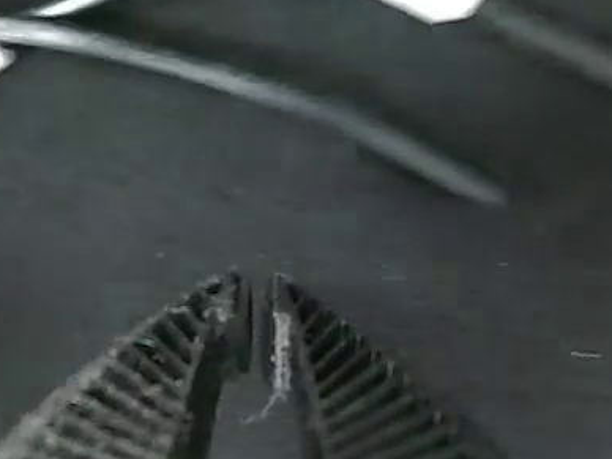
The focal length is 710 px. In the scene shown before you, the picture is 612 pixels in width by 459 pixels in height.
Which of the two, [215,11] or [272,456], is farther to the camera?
[272,456]

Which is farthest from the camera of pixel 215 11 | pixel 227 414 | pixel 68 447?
pixel 227 414

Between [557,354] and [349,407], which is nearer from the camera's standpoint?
[349,407]

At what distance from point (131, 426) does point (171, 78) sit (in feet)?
0.247

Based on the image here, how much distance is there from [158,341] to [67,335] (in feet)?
0.247

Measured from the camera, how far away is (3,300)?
0.172 m

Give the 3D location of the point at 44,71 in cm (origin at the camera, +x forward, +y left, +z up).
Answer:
(14.4, 5.3, 3.2)

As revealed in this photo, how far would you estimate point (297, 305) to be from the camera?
12.3cm

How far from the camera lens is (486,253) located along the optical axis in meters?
0.160

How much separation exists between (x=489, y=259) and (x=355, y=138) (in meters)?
0.042

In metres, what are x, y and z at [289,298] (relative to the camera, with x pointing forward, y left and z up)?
(0.125, 0.003, -0.012)

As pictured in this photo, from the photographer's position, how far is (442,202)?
155mm

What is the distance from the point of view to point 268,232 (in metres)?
0.160

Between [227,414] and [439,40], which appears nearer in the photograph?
[439,40]

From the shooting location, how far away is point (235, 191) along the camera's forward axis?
15.6 cm

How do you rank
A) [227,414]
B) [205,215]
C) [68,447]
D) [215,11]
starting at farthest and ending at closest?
1. [227,414]
2. [205,215]
3. [215,11]
4. [68,447]

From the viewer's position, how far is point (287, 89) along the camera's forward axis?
5.63 inches

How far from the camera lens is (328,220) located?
0.518ft

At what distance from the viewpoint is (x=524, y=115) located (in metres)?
0.144

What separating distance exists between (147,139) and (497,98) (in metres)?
0.073

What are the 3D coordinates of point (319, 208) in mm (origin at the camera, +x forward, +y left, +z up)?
(157, -3, 5)

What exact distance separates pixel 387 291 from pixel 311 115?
4.6cm

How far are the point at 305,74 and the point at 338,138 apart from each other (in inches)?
0.60
